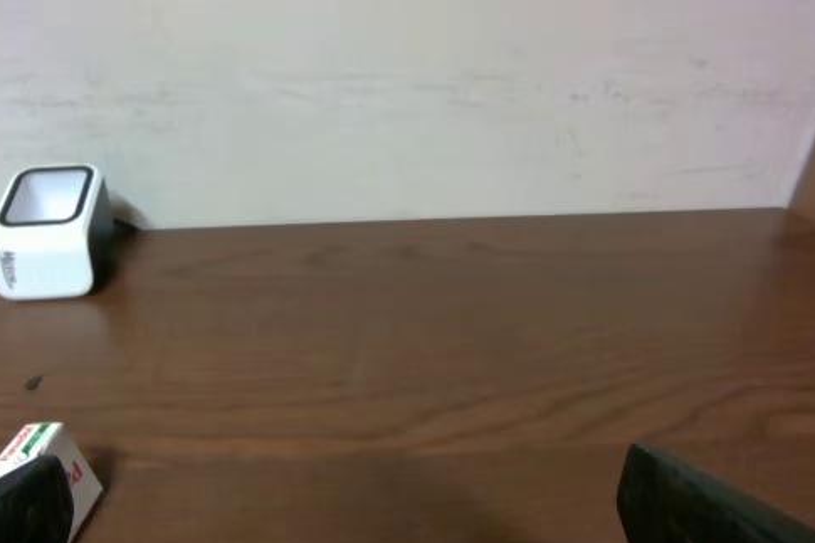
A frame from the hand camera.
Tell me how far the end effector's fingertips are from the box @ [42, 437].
22.3 cm
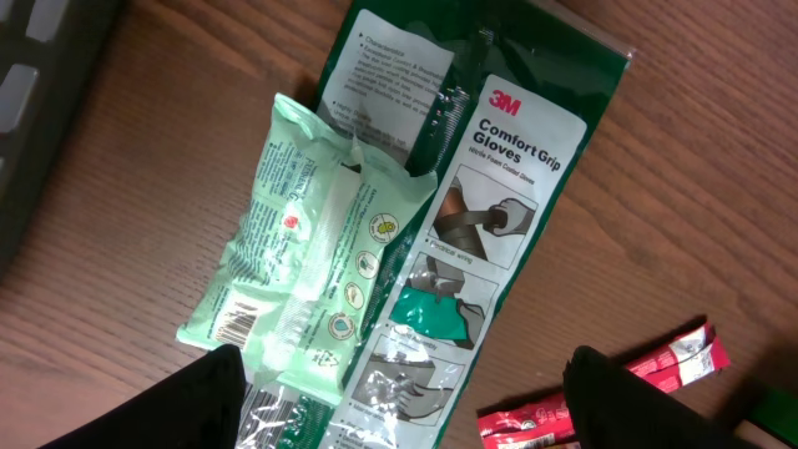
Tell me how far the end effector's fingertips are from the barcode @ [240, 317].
11.8 cm
